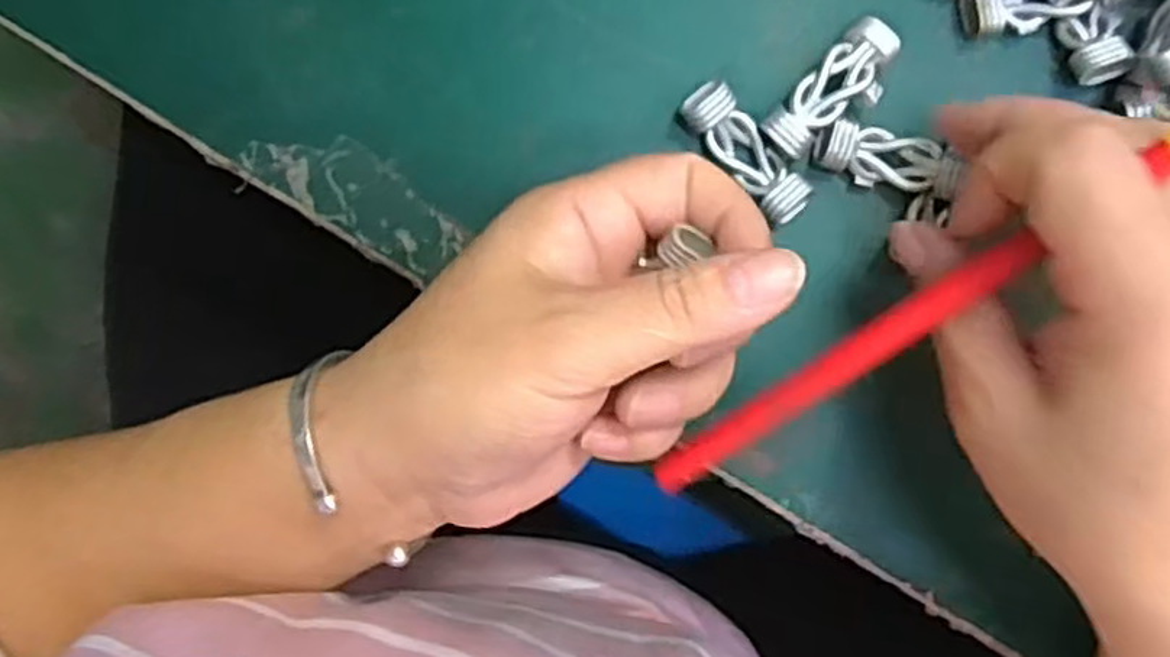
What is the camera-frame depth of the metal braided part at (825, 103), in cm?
27.8
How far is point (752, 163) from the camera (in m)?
0.276
